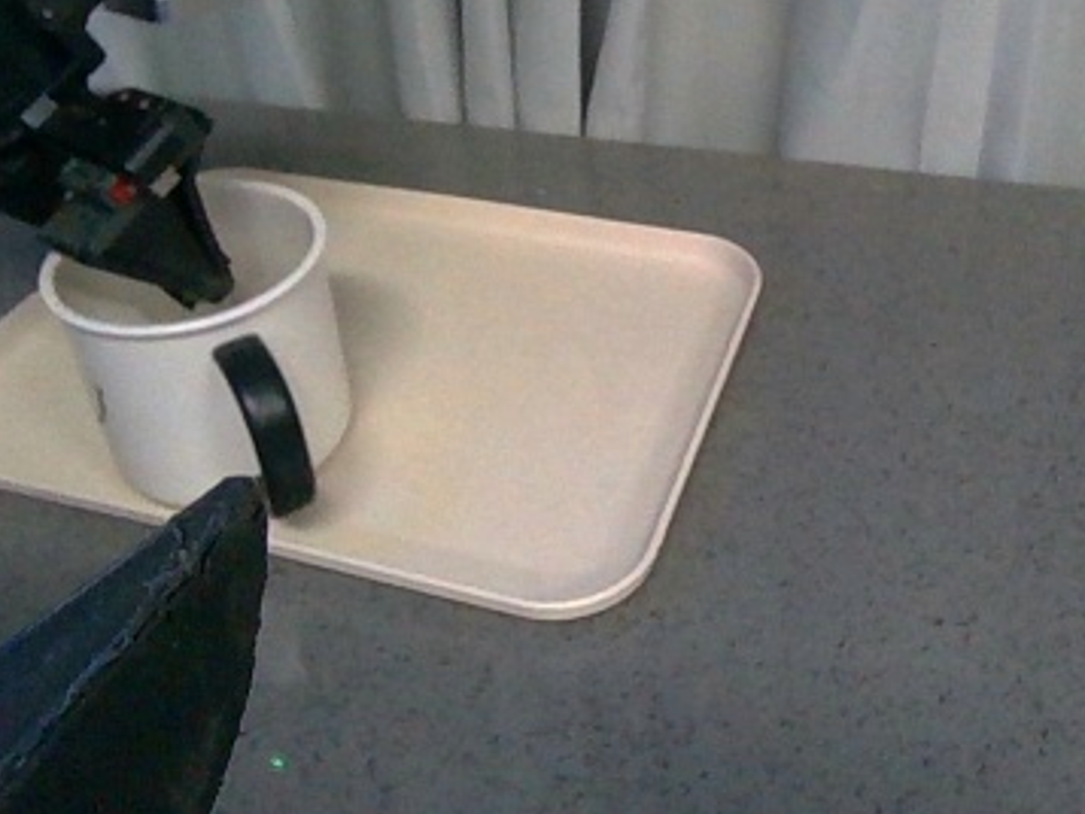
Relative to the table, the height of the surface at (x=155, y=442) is 3.5cm.
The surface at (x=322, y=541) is 0.0cm above the table.
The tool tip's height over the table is 23.5cm.
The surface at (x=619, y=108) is 2.2cm above the table.
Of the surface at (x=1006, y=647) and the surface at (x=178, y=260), the surface at (x=1006, y=647) is lower.
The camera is 30.7cm above the table.
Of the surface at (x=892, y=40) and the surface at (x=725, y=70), the surface at (x=725, y=70) is lower.
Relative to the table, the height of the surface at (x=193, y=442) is 3.5cm.
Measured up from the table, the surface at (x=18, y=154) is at 13.8cm.
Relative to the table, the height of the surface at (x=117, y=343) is 8.2cm.
